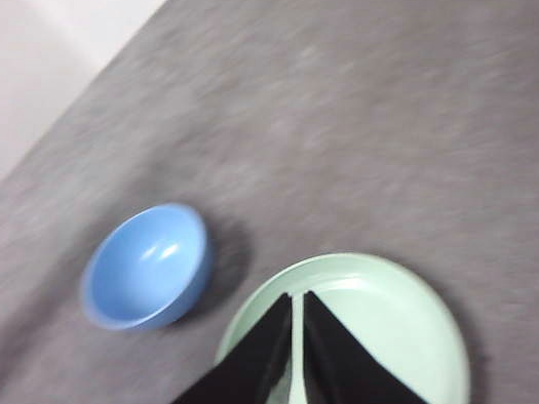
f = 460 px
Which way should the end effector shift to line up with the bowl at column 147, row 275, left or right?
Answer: Going by the photo, left.
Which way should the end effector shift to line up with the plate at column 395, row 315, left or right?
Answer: Going by the photo, right.
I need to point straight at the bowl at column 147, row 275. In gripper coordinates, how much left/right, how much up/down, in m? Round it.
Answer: The in-plane displacement from the gripper axis to the bowl at column 147, row 275 amounts to 0.16 m left and 0.19 m down.
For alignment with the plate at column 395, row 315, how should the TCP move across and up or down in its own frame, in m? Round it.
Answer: The gripper should go 0.08 m right and 0.16 m down.
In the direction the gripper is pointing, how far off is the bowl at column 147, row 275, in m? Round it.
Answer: Around 0.34 m forward.
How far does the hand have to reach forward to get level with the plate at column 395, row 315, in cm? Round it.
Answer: 22 cm along the approach axis.
